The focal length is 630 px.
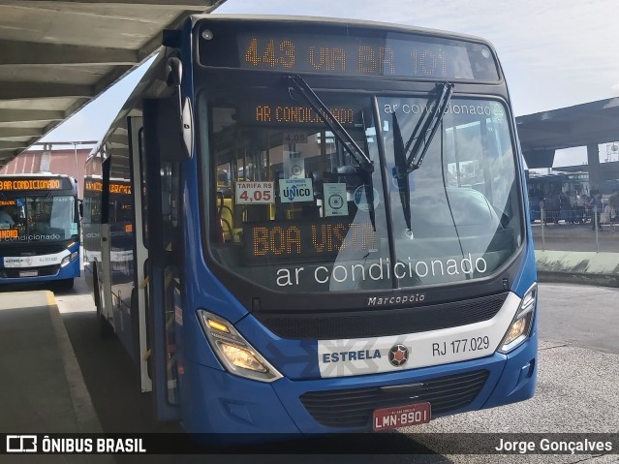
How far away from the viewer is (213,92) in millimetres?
3923

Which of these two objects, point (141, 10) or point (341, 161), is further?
point (141, 10)

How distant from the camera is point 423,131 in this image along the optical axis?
166 inches

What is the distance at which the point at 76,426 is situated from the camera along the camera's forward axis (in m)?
5.26

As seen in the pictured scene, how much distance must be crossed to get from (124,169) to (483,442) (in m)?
3.98

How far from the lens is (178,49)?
4.09 meters

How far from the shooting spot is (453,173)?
14.2 ft

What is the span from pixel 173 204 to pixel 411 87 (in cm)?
177

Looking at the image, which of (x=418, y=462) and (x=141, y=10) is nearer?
(x=418, y=462)

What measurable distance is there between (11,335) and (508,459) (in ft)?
24.1

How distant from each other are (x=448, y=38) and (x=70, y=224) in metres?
13.6

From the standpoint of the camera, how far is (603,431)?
4.85m

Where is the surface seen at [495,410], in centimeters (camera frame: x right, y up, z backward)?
(163, -156, -556)

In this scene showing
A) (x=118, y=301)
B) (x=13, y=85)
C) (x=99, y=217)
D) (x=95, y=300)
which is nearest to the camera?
(x=118, y=301)

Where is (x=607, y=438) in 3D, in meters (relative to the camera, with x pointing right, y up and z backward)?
(2.21, -1.53, -4.70)

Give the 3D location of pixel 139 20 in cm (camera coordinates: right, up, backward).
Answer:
(-273, 339, -1018)

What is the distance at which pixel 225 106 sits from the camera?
3.95 metres

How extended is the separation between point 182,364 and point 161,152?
1371mm

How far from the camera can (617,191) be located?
33137 millimetres

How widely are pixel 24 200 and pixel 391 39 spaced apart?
13.8 metres

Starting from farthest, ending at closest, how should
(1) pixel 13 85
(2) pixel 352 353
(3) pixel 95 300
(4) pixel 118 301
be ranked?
(1) pixel 13 85, (3) pixel 95 300, (4) pixel 118 301, (2) pixel 352 353

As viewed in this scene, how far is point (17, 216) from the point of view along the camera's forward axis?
15.8m

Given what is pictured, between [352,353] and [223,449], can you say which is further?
[223,449]
